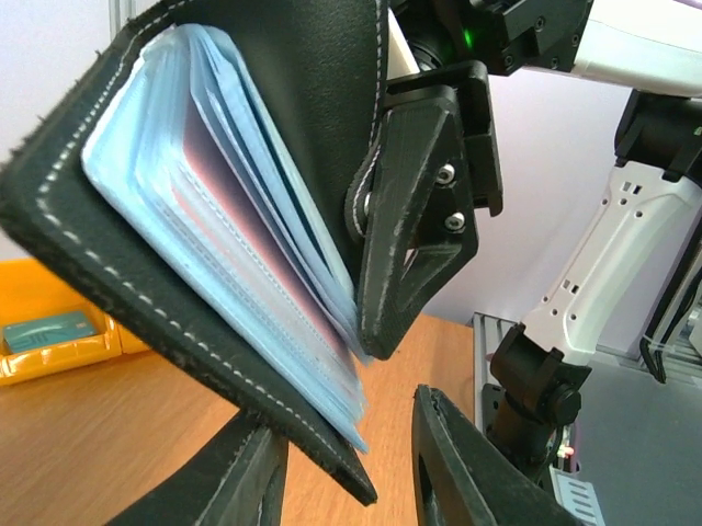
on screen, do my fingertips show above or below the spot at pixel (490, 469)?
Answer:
Above.
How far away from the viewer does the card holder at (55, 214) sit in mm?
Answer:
Approximately 48 millimetres.
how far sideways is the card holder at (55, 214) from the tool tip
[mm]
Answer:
Left by 33 millimetres.
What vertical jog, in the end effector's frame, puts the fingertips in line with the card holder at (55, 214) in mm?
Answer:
Up by 56 millimetres.
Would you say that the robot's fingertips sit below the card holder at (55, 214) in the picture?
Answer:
Yes.
